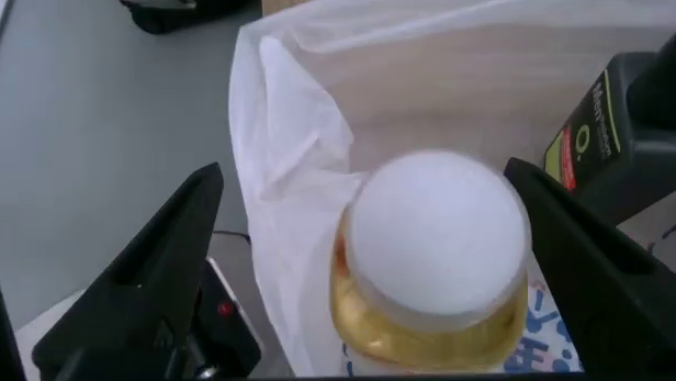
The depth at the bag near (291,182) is 7.2 inches.
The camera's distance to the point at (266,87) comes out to 7.8 inches.
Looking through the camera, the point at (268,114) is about 7.5 inches away.
